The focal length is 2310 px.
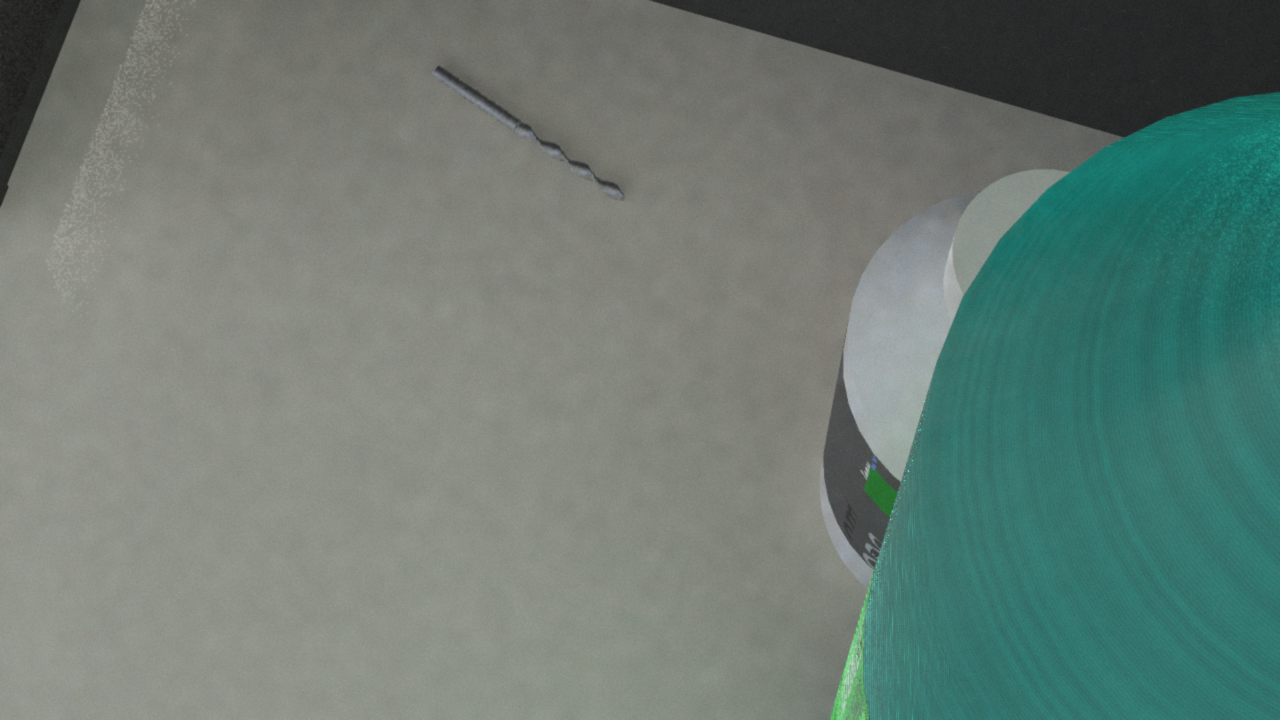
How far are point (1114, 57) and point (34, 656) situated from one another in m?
0.25

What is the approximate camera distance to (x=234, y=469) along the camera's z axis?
1.562 ft

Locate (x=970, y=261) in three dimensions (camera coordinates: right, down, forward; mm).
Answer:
(51, -15, 359)

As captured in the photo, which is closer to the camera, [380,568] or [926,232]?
[926,232]

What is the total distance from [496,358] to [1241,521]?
30.3 cm

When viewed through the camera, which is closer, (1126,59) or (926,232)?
(926,232)

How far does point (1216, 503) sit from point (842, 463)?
234 mm

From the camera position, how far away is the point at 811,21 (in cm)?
49.8

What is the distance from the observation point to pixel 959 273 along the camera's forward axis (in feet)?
1.18

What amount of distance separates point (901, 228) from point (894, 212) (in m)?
0.09

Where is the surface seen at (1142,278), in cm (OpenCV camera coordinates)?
(4.5, -0.7, 20.6)

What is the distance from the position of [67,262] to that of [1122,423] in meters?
0.34

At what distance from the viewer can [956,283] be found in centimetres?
35.9

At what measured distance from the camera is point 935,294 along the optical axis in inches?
14.80

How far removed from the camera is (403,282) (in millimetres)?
490

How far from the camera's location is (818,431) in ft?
1.56

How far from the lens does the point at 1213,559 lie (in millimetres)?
195

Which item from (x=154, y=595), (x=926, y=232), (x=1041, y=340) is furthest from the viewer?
(x=154, y=595)

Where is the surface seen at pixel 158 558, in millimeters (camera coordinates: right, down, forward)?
(-98, 40, 470)

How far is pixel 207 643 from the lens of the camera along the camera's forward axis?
46.3 cm

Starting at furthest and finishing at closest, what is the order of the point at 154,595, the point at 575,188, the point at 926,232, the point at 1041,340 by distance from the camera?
the point at 575,188
the point at 154,595
the point at 926,232
the point at 1041,340

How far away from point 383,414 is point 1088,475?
289 mm
